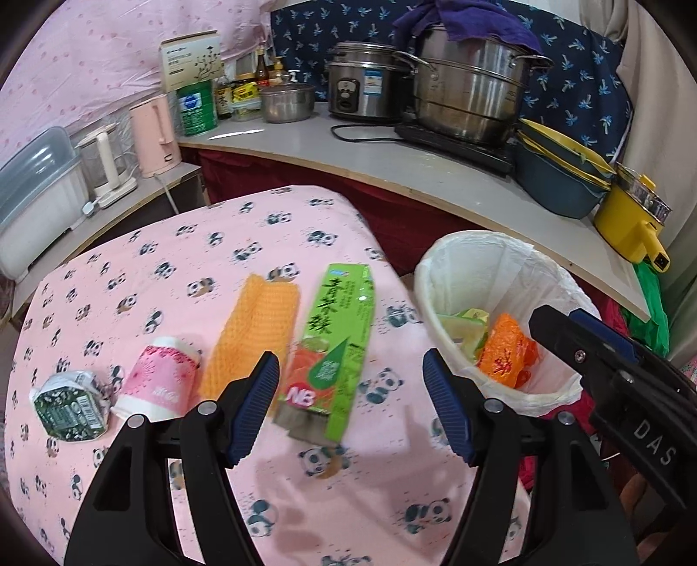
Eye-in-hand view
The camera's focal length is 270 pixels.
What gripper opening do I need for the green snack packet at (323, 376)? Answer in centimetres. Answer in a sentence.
To grasp the green snack packet at (323, 376), the gripper must open about 5.3 centimetres.
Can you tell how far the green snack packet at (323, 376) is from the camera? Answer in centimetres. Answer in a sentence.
Looking through the camera, the green snack packet at (323, 376) is about 19.2 centimetres away.
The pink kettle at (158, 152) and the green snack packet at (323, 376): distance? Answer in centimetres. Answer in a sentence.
The distance of the pink kettle at (158, 152) from the green snack packet at (323, 376) is about 80.1 centimetres.
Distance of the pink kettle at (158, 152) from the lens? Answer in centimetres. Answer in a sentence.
From the viewpoint of this photo, the pink kettle at (158, 152) is 56.9 centimetres away.
